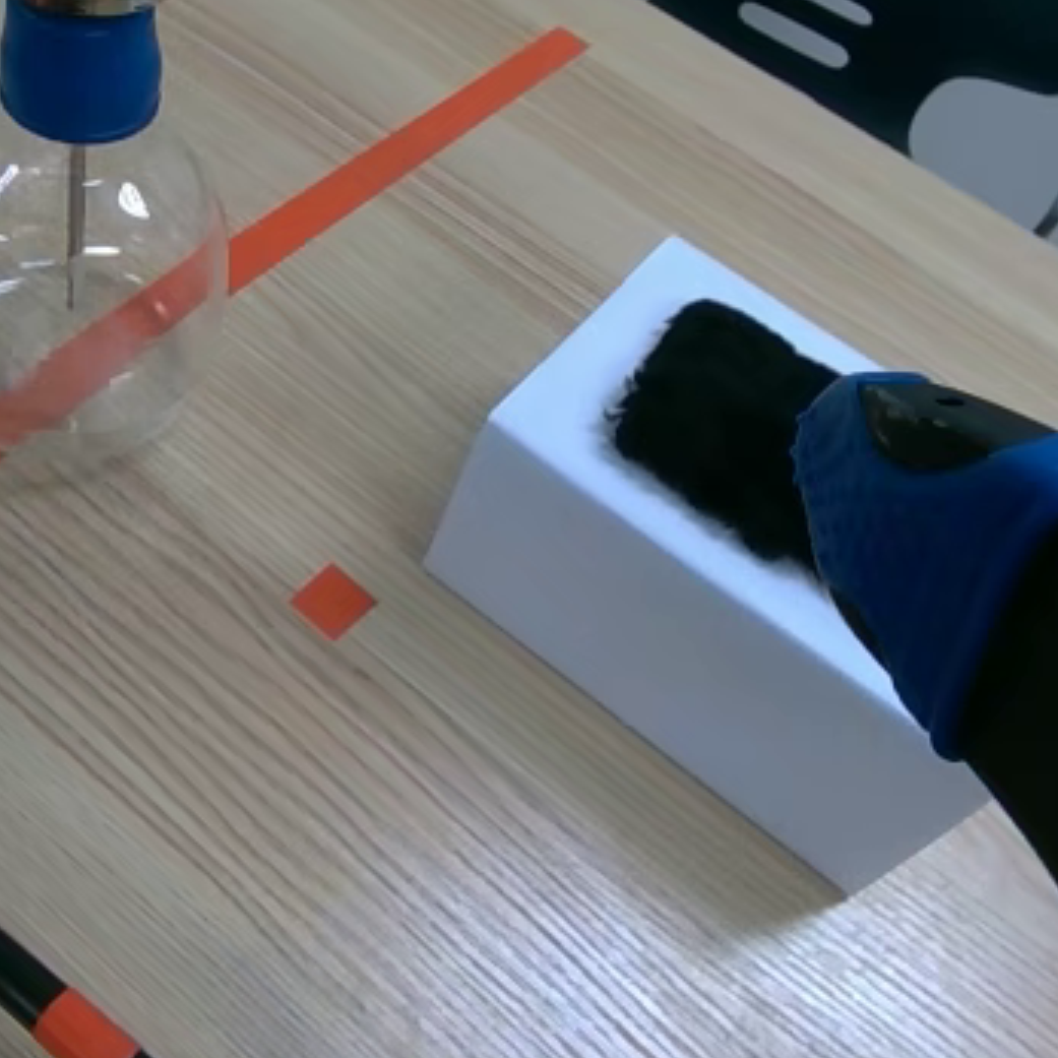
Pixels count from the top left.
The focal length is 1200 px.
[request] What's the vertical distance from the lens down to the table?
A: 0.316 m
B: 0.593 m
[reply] A: 0.316 m
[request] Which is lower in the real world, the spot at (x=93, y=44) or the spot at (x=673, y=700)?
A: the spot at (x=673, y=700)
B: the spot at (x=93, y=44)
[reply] A: the spot at (x=673, y=700)
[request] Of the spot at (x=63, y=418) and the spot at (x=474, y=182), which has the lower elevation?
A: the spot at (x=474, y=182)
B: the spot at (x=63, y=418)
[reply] A: the spot at (x=474, y=182)
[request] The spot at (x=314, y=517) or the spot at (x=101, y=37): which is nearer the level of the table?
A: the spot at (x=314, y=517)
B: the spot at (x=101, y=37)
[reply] A: the spot at (x=314, y=517)
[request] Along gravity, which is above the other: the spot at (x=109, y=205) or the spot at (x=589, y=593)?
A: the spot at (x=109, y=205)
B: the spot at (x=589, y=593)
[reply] A: the spot at (x=109, y=205)
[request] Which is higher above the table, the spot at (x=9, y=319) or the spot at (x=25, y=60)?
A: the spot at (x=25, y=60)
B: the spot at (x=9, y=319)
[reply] A: the spot at (x=25, y=60)
